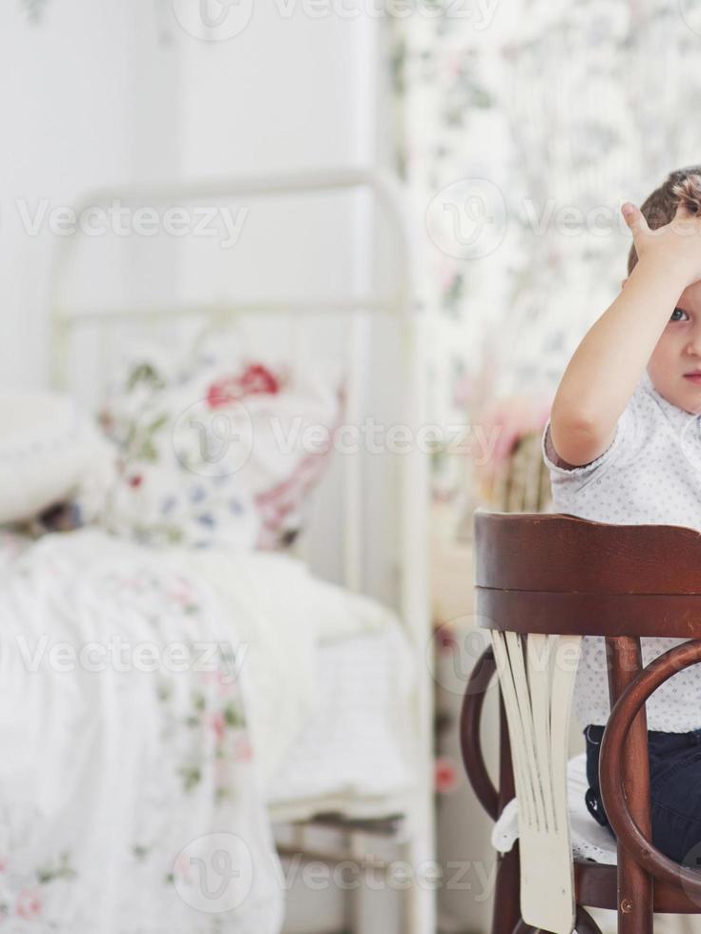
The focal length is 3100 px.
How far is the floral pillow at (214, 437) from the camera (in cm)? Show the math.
Opposite edges: (97, 417), (344, 417)
Actual size ≈ 31.8 cm
Size in the image = 344 − 97 = 247 px
Depth = focal length × actual size / size in the image = 3100 × 31.8 / 247 = 399.1 cm
